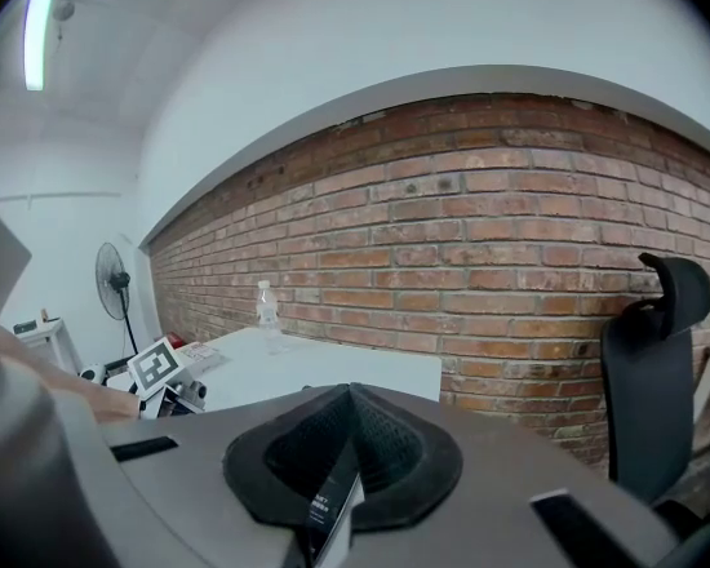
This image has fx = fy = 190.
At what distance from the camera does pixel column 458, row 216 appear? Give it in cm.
The camera is 43.4 centimetres from pixel column 458, row 216.
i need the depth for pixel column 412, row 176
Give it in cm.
Depth: 46.6 centimetres.
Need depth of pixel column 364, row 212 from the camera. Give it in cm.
Approximately 53.5 centimetres.
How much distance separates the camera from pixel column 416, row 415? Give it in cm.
Approximately 7.3 centimetres.
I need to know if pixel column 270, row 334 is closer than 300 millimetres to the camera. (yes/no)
no
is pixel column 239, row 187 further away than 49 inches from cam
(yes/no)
no
